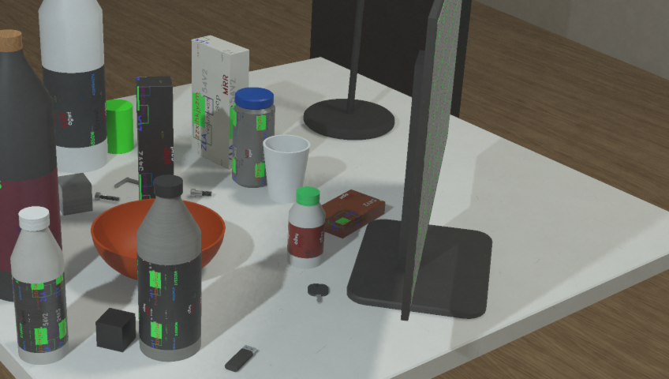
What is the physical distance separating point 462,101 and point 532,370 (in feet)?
6.518

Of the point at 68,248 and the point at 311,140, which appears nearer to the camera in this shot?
the point at 68,248

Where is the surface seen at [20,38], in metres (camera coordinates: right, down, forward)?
(-0.339, -0.163, 1.176)

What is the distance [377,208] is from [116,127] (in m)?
0.433

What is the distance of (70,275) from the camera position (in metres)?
1.330

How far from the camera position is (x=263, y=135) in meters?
1.546

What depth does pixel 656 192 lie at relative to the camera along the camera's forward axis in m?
3.869

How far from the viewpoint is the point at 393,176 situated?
1646 mm

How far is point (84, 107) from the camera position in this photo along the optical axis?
1560mm

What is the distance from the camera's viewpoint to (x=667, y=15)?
16.250ft

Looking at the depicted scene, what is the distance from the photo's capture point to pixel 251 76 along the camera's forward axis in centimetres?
202.4

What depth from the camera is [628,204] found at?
159.8cm

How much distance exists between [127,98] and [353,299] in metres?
0.754

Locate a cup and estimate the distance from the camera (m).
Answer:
(285, 166), 1.510 m

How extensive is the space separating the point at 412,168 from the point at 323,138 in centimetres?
47.9

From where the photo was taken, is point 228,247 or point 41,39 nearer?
point 228,247

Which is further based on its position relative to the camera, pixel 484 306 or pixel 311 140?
pixel 311 140

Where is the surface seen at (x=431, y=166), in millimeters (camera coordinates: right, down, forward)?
(107, -25, 1201)
